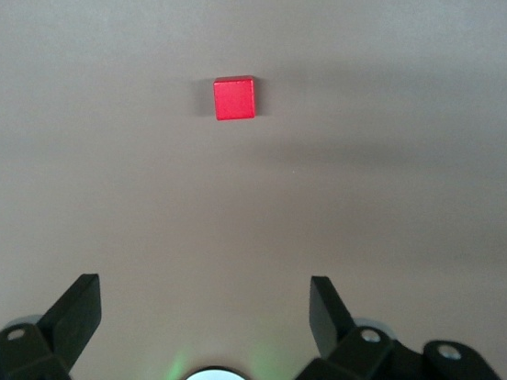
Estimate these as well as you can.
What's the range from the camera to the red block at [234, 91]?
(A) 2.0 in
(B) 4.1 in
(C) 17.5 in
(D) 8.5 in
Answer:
C
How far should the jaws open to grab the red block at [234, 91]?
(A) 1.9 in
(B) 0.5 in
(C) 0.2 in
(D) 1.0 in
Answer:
A
